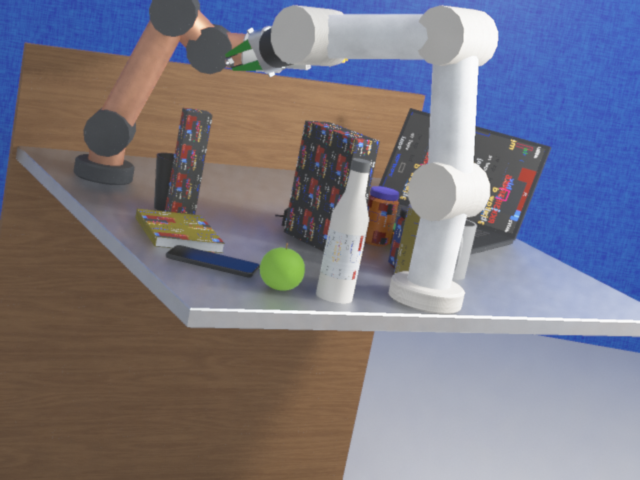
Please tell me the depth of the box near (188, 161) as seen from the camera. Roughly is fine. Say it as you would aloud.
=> Eight feet.
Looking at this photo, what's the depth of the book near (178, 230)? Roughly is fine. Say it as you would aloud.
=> Seven feet.
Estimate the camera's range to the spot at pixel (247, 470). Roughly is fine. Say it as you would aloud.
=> Eleven feet.
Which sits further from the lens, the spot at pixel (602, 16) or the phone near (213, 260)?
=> The spot at pixel (602, 16).
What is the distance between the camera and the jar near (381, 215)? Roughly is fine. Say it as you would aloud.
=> Eight feet.
